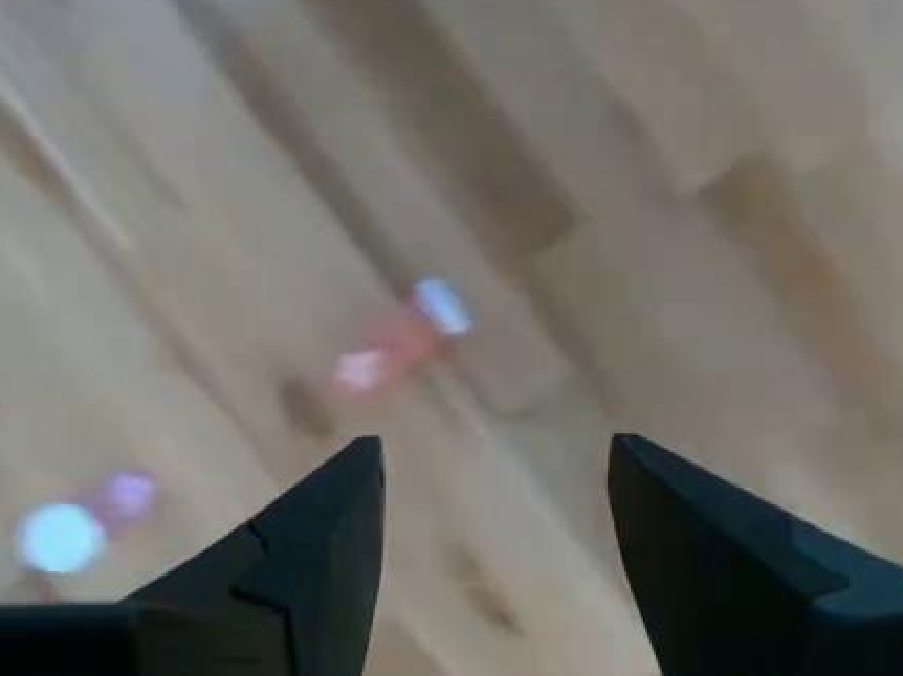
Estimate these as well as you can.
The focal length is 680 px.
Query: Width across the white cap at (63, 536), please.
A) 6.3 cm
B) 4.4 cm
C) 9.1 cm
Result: B
